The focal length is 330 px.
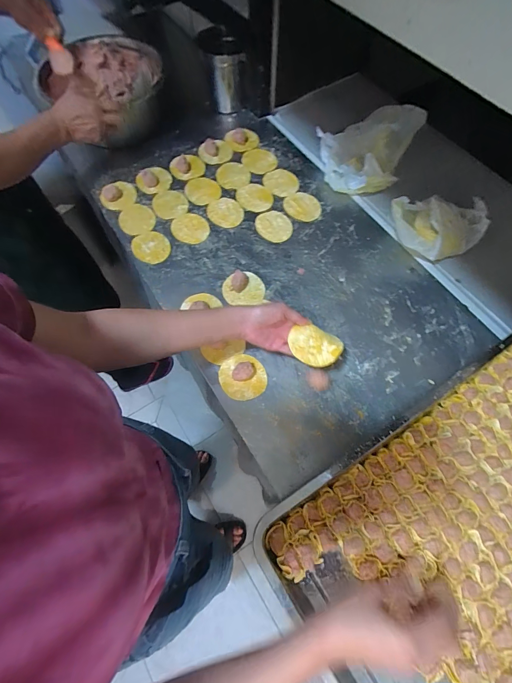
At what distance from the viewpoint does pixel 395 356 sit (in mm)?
584

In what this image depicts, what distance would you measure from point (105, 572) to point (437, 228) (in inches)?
26.93

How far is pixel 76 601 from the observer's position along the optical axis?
184 millimetres

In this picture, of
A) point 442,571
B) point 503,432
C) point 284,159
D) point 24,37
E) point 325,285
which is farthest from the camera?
point 24,37

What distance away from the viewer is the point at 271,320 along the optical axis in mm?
504

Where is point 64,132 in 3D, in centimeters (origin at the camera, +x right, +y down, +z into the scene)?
(-37.7, -41.0, 65.3)

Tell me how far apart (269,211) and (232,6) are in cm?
39.7

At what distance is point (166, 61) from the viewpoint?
854mm

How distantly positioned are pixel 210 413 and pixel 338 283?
872 millimetres

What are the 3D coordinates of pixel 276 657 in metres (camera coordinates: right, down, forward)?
(0.018, 0.287, 0.302)

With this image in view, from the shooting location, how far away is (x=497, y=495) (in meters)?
0.461

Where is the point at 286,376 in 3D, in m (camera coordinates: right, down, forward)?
(0.053, 0.060, 0.575)

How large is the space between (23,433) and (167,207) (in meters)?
0.643

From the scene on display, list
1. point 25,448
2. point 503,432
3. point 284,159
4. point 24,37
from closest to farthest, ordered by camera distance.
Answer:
point 25,448, point 503,432, point 284,159, point 24,37

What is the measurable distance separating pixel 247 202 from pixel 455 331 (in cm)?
49.6

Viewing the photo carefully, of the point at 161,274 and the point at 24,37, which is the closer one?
the point at 161,274

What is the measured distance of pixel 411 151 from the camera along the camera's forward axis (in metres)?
0.735

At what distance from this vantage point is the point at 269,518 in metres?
0.446

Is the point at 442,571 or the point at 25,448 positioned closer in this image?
the point at 25,448

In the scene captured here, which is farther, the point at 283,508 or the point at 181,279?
the point at 181,279

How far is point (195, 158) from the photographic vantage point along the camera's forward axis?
30.86 inches

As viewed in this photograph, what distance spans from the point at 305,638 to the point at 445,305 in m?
0.561

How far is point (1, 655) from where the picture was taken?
153mm
